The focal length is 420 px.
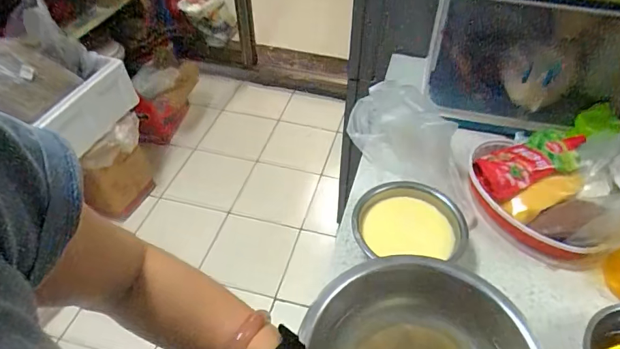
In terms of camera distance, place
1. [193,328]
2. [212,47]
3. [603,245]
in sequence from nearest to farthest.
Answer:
[193,328] → [603,245] → [212,47]

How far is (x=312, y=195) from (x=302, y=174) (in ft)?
0.35

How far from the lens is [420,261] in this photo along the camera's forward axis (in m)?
0.55

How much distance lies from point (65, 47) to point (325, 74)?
105.7cm

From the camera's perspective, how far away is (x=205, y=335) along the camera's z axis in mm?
362

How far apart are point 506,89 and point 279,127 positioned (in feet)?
4.14

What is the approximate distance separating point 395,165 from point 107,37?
1.55 meters

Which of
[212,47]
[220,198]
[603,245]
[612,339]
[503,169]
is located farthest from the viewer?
[212,47]

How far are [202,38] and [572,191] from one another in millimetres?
1939

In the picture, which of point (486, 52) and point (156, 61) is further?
point (156, 61)

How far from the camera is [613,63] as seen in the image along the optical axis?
733 mm

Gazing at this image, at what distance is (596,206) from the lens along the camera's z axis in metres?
0.63

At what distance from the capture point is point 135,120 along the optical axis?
4.811 ft

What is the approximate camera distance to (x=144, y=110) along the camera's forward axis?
1.81 m

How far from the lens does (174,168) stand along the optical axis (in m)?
1.97

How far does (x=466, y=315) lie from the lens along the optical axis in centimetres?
53.0

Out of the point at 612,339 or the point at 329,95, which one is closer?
the point at 612,339

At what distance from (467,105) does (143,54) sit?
1.41m

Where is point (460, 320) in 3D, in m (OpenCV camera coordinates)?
(0.193, 0.186, 0.530)

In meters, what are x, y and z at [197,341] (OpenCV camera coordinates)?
(-0.093, 0.139, 0.362)

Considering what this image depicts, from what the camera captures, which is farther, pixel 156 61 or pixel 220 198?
pixel 220 198

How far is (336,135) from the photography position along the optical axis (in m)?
1.96

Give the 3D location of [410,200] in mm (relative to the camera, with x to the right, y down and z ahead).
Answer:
(157, 40, 652)
